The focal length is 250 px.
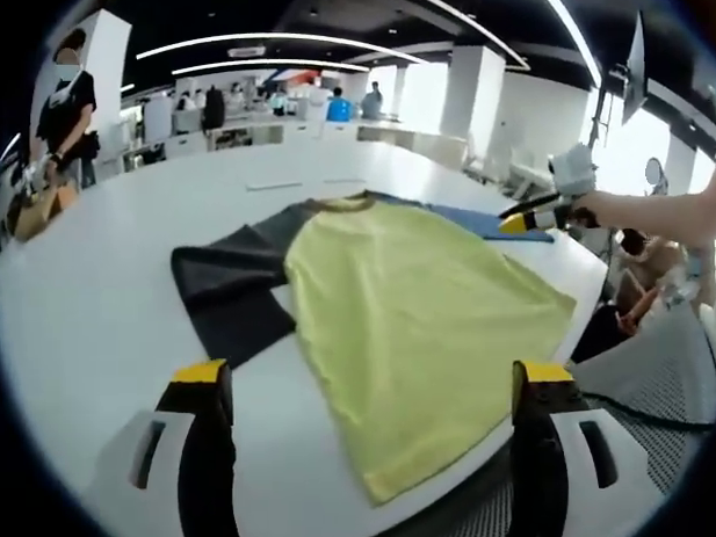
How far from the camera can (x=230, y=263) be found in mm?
277

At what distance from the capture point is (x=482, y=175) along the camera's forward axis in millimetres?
2980

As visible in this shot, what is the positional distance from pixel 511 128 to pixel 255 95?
551.4 cm

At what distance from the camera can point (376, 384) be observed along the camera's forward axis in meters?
0.185

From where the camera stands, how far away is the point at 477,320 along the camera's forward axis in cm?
24.7

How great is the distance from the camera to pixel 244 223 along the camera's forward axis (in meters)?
0.373

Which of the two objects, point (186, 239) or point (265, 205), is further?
point (265, 205)

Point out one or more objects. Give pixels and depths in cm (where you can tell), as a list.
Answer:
- dark grey sleeve (226, 284): 24.5 cm
- garment (417, 300): 26.7 cm
- worktop (93, 300)

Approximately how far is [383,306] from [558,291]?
0.942 ft

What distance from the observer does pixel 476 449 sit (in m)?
0.135

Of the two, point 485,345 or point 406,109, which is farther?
point 406,109

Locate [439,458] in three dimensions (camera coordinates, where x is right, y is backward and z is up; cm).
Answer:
(5.6, -13.2, -13.9)

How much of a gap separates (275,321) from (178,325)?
0.374 ft

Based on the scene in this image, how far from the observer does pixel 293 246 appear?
324 millimetres

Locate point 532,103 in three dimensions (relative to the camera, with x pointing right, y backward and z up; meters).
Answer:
(2.973, -2.724, 2.841)

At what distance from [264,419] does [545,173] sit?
112.05 inches

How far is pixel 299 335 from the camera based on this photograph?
21.9 centimetres

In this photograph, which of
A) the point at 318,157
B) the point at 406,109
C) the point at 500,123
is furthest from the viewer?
the point at 406,109
